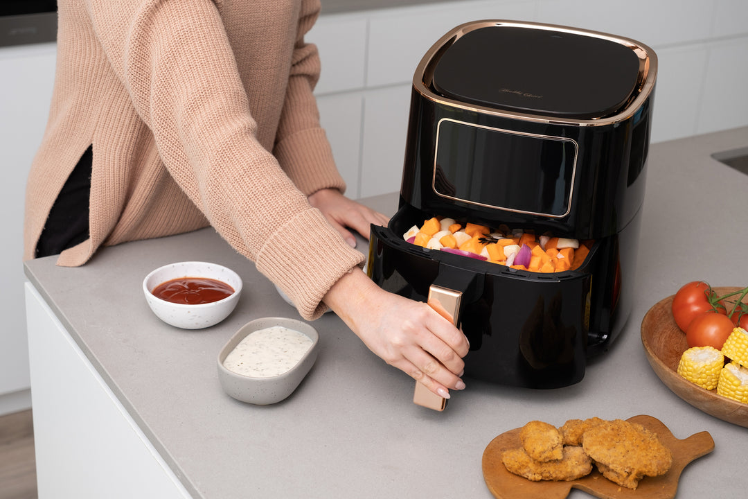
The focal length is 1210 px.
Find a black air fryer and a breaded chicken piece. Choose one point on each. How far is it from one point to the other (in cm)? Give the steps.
Black air fryer: at (526, 177), depth ≈ 127.8 cm
Breaded chicken piece: at (626, 452), depth ≈ 116.3 cm
Offset in the image plane ≈ 28.4 cm
Depth offset = 127.8 - 116.3 = 11.5 cm
Total distance = √(offset in the image plane² + depth offset²) = √(28.4² + 11.5²) = 30.6 cm
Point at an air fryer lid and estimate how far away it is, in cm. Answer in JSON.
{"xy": [539, 71], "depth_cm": 133.5}
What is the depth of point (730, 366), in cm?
126.7
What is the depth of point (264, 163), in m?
1.285
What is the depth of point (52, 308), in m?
1.435
